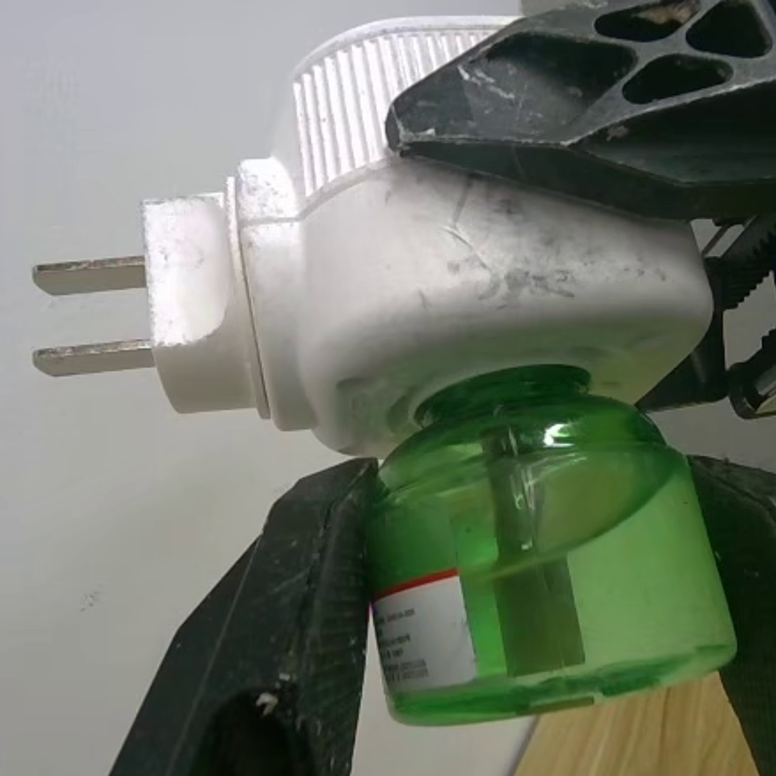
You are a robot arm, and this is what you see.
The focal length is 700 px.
gripper opening for the green liquid bottle at 538,575: 0.04 m
